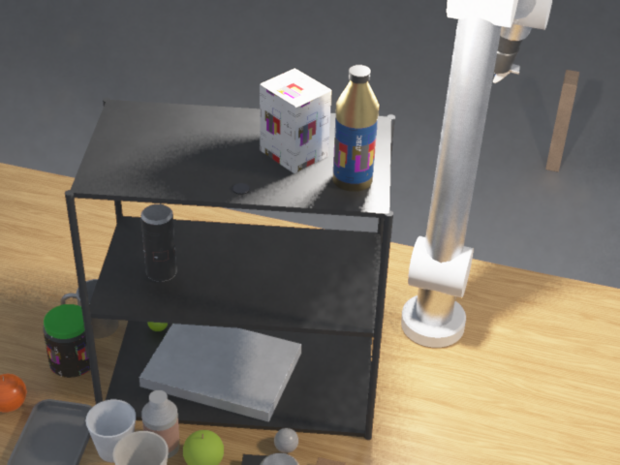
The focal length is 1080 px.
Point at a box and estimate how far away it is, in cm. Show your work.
Pixel: (223, 368)
Endpoints: (157, 348), (285, 383)
Size in pixels = sqrt((285 - 157)^2 + (383 - 348)^2) = 133 px
Physical size: about 25.6 cm
Distance from the camera = focal length * physical size / size in pixels = 1080 * 25.6 / 133 = 207.9 cm
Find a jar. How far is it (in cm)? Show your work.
Pixel: (66, 341)
Endpoints: (60, 305), (70, 376)
Size in pixels = sqrt((70 - 60)^2 + (376 - 305)^2) = 72 px
Physical size: about 13.4 cm
Distance from the camera = focal length * physical size / size in pixels = 1080 * 13.4 / 72 = 201.0 cm
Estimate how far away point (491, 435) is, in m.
1.935
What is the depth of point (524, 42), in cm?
435.2
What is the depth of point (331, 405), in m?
1.967
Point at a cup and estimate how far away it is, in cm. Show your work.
Pixel: (109, 424)
Endpoints: (95, 446), (123, 402)
Size in pixels = sqrt((123 - 95)^2 + (446 - 402)^2) = 52 px
Physical size: about 8.9 cm
Distance from the camera = focal length * physical size / size in pixels = 1080 * 8.9 / 52 = 184.8 cm
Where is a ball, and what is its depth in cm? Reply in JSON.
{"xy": [286, 440], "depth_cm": 186.5}
